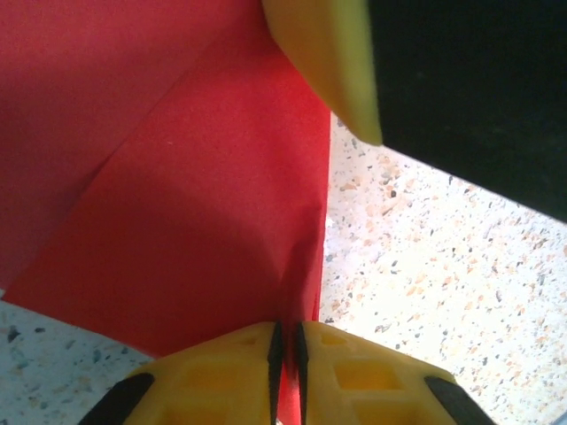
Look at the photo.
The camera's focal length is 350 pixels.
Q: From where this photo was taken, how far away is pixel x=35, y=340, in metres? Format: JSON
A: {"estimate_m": 0.069}
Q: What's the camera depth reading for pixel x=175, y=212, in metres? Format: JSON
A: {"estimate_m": 0.073}
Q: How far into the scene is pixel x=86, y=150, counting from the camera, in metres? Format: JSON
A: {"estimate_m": 0.064}
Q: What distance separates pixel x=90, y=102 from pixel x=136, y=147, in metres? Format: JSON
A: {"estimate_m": 0.011}
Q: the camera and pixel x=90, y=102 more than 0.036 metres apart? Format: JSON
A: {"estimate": true}
